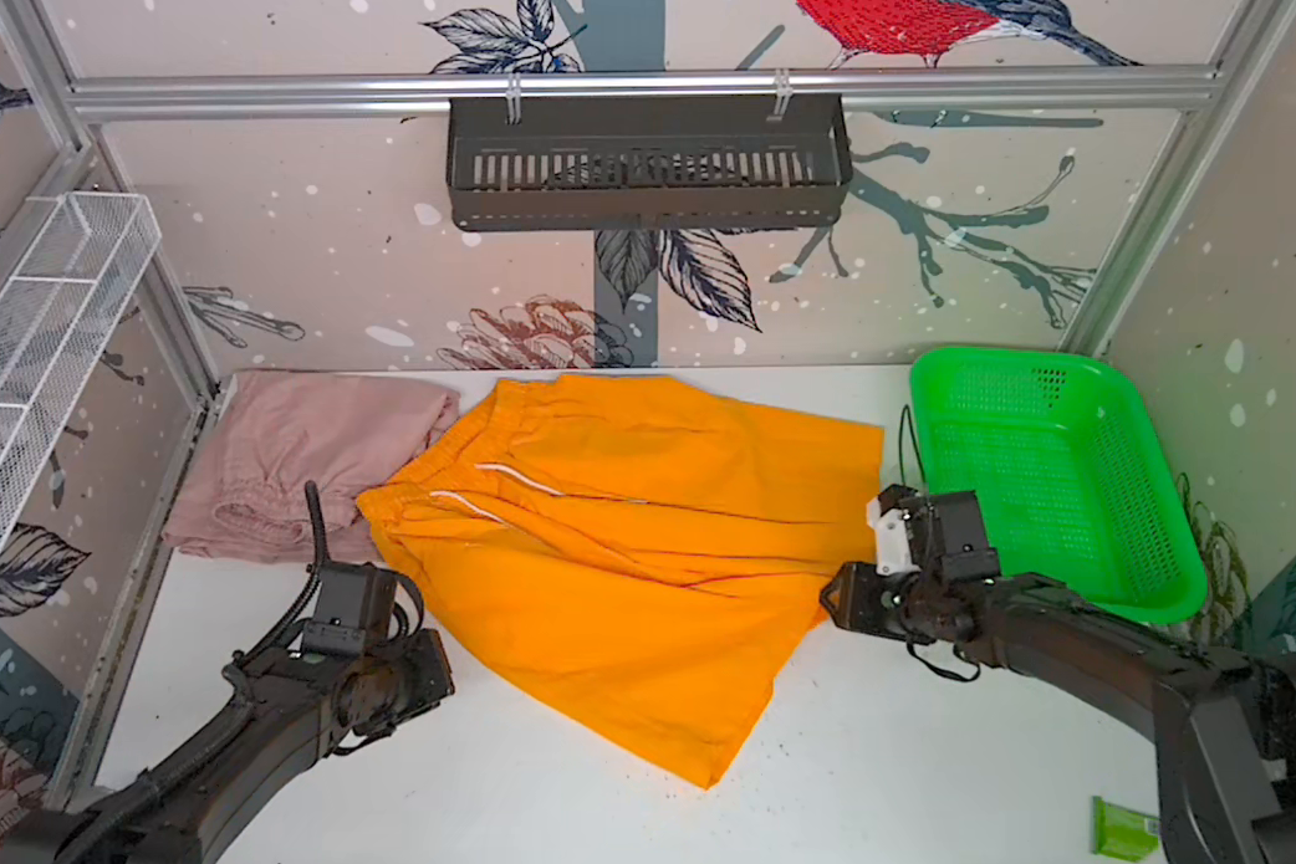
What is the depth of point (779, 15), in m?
0.916
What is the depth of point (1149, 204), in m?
1.041
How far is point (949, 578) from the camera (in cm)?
74.7
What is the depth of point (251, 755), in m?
0.542
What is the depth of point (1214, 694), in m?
0.479
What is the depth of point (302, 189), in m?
1.058
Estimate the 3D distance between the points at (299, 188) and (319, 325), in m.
0.209
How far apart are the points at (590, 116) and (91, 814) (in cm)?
76.6
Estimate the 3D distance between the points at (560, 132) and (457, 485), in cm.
42.0
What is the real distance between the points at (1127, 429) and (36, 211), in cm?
120.7
